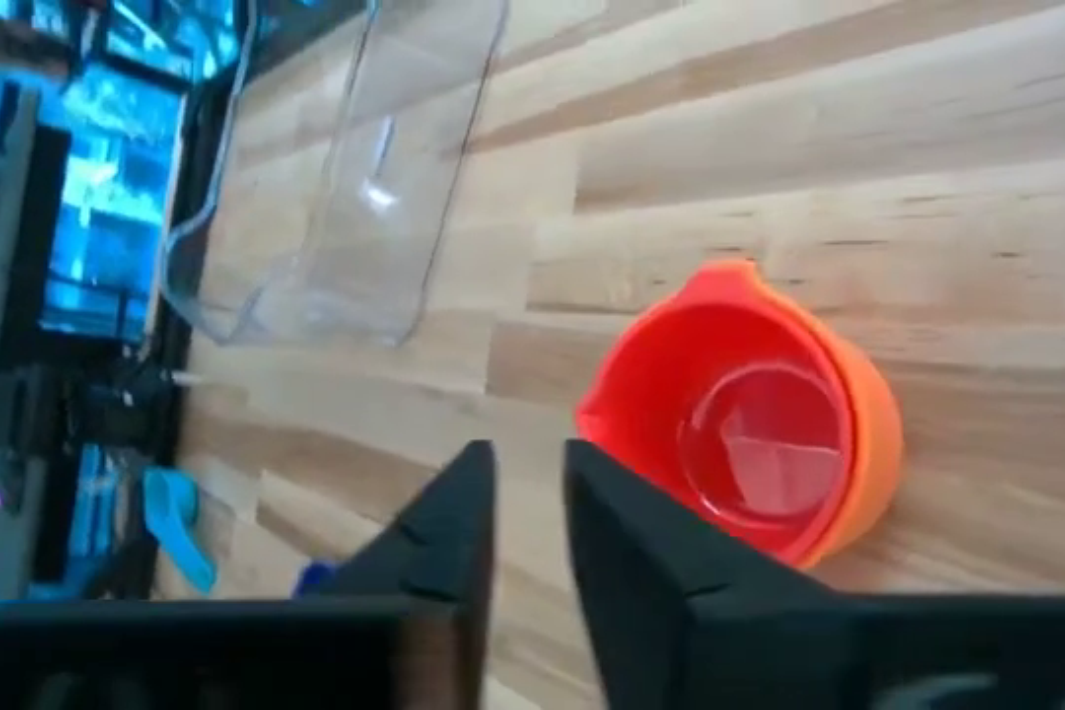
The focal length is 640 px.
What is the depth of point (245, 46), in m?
0.629
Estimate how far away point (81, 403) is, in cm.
63.4
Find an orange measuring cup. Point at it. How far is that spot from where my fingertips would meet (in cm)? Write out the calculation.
Where the fingertips would meet: at (536, 465), depth ≈ 10.9 cm
Orange measuring cup: at (740, 405), depth ≈ 22.3 cm
Ahead = object depth - fingertip depth = 22.3 - 10.9 = 11.4 cm
Right of the fingertips ≈ 8.3 cm
Down from the fingertips ≈ -0.1 cm
Straight-line distance = √(ahead² + right² + down²) = √(11.4² + 8.3² + (-0.1)²) = 14.1 cm
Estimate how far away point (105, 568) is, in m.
0.673
